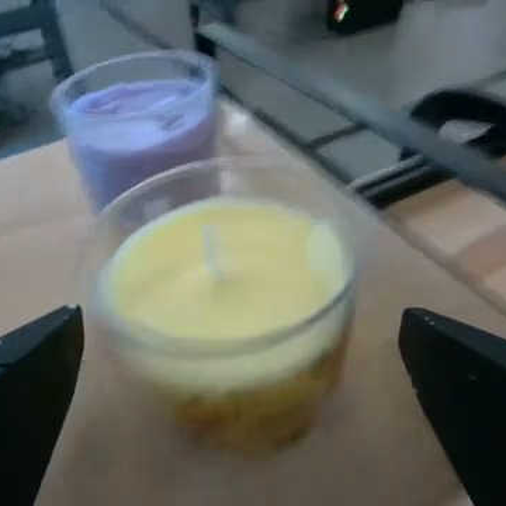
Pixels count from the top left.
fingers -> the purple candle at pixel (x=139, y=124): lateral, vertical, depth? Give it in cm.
left 2.8; up 4.6; forward 4.3
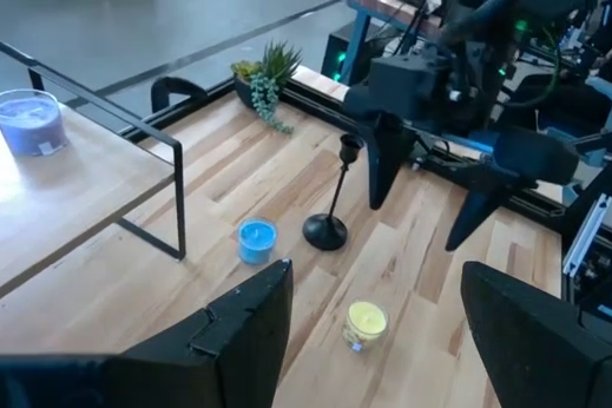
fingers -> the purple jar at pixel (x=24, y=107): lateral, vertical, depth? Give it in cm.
left 31.2; up 2.9; forward 27.4
